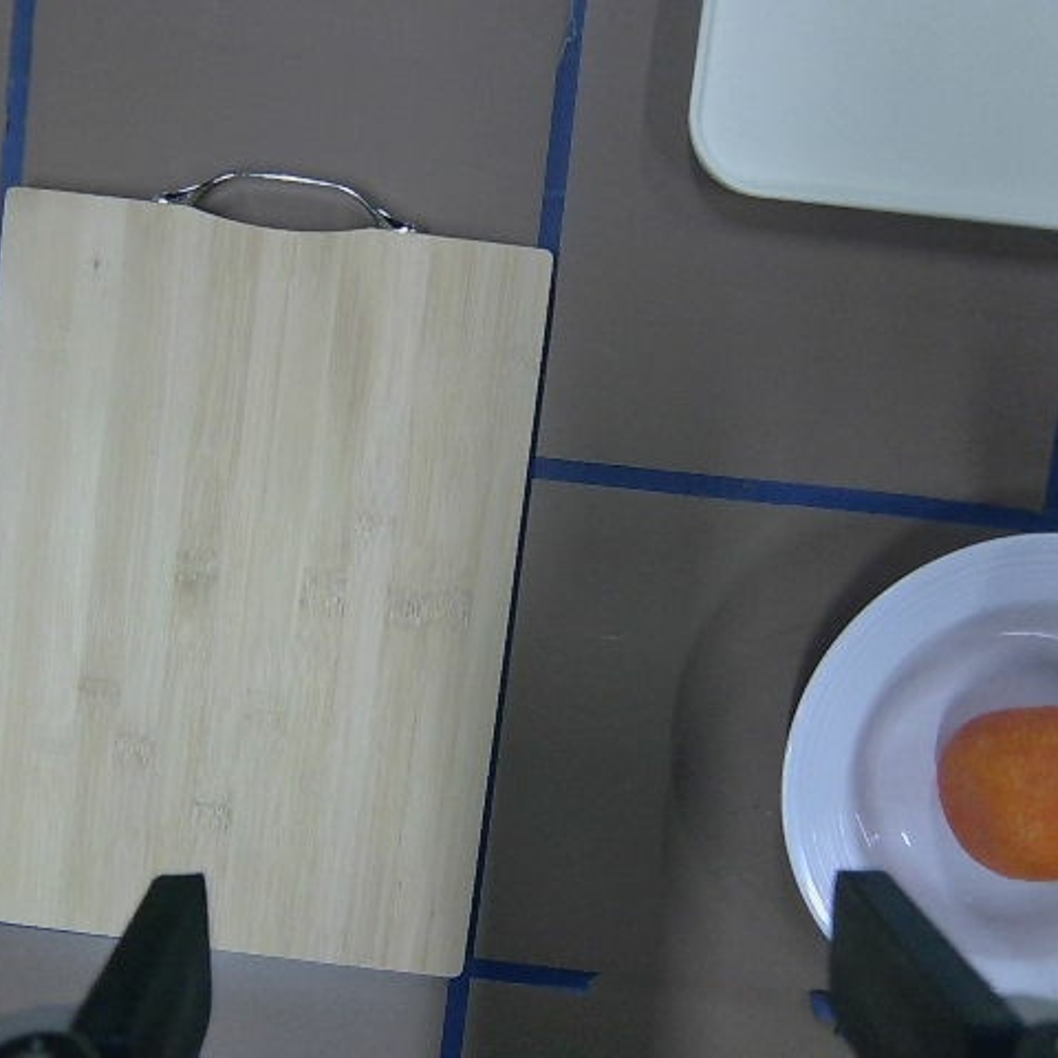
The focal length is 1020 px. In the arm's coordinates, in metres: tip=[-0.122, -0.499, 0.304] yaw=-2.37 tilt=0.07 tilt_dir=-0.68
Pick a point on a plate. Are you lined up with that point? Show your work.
Plate: pixel (1021, 618)
Going straight down, the gripper lands at: (470, 631)
Gap right in the picture ≈ 0.240 m
Gap up in the picture ≈ 0.003 m
Picture right, in the arm's axes = (cos(yaw), sin(yaw)) = (cos(-2.37), sin(-2.37)) = (-0.717, -0.697)
Picture up, in the arm's axes = (-sin(yaw), cos(yaw)) = (0.697, -0.717)
Move = gap right × picture right + gap up × picture up = 0.240 × (-0.717, -0.697) + 0.003 × (0.697, -0.717) = (-0.170, -0.169) m
New position = tip + move = (-0.122, -0.499) + (-0.170, -0.169) = (-0.292, -0.668) m
Distance to move = √((-0.170)² + (-0.169)²) = 0.240 m
Lined up (within 0.02 m)? 0.240 ≥ 0.02, so no
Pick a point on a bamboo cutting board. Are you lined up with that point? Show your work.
Bamboo cutting board: pixel (256, 430)
Going straight down, the gripper lands at: (470, 631)
Gap right in the picture ≈ -0.093 m
Gap up in the picture ≈ 0.092 m
Picture right, in the arm's axes = (cos(yaw), sin(yaw)) = (cos(-2.37), sin(-2.37)) = (-0.717, -0.697)
Picture up, in the arm's axes = (-sin(yaw), cos(yaw)) = (0.697, -0.717)
Move = gap right × picture right + gap up × picture up = -0.093 × (-0.717, -0.697) + 0.092 × (0.697, -0.717) = (0.131, -0.001) m
New position = tip + move = (-0.122, -0.499) + (0.131, -0.001) = (0.009, -0.500) m
Distance to move = √(0.131² + (-0.001)²) = 0.131 m
Lined up (within 0.02 m)? 0.131 ≥ 0.02, so no
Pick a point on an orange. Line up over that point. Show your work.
Orange: pixel (1034, 781)
Going straight down, the gripper lands at: (470, 631)
Gap right in the picture ≈ 0.223 m
Gap up in the picture ≈ -0.056 m
Picture right, in the arm's axes = (cos(yaw), sin(yaw)) = (cos(-2.37), sin(-2.37)) = (-0.717, -0.697)
Picture up, in the arm's axes = (-sin(yaw), cos(yaw)) = (0.697, -0.717)
Move = gap right × picture right + gap up × picture up = 0.223 × (-0.717, -0.697) + (-0.056) × (0.697, -0.717) = (-0.199, -0.115) m
New position = tip + move = (-0.122, -0.499) + (-0.199, -0.115) = (-0.321, -0.614) m
Distance to move = √((-0.199)² + (-0.115)²) = 0.230 m
Lined up already (within 0.02 m)? 0.230 ≥ 0.02, so no
